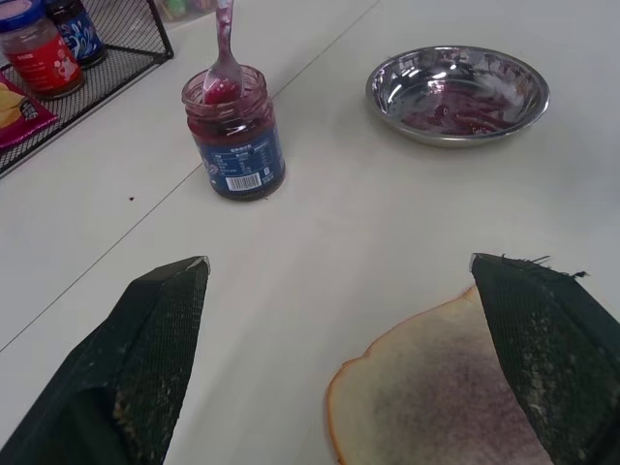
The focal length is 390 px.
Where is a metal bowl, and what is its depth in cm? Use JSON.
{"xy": [444, 96], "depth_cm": 32.8}
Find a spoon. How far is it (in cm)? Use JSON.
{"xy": [223, 86], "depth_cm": 22.8}
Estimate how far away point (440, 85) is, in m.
0.336
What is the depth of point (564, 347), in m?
0.066
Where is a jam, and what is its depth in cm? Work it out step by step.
Position in the image: (235, 133)
Opposite edges: (196, 143), (275, 125)
Size in pixels = sqrt((275 - 196)**2 + (143 - 125)**2) = 81 px
Actual size ~ 5.2 cm
Distance = focal length * actual size / size in pixels = 390 * 5.2 / 81 = 25.0 cm
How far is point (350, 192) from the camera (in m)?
0.275
